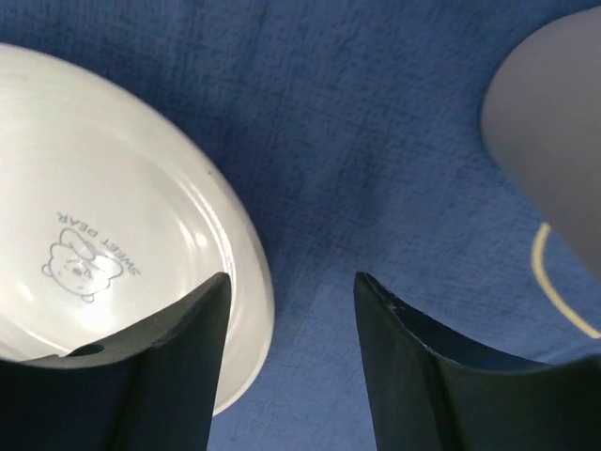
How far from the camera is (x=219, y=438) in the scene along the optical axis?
0.246m

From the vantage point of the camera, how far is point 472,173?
14.8 centimetres

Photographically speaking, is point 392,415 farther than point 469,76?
No

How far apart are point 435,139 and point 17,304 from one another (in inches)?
8.88

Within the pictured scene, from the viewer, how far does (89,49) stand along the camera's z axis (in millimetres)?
136

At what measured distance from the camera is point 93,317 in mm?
197

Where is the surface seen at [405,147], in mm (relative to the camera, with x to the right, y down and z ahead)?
(41, -32, 145)

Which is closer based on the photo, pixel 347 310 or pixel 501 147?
pixel 501 147

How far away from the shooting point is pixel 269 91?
0.138m

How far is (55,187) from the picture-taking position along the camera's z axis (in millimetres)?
162

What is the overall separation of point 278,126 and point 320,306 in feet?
0.300

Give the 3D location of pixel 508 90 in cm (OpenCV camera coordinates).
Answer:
(6.8, -4.5, 11.8)

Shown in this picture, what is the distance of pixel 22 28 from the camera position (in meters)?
0.134

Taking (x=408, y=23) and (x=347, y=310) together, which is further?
(x=347, y=310)

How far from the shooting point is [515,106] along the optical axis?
0.364 ft

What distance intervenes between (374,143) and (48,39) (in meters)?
0.128

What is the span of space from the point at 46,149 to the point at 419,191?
157mm

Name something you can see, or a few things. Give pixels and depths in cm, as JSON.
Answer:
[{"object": "plate", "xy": [113, 188], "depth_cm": 15.9}, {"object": "cloth", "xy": [357, 122], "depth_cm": 14.0}]
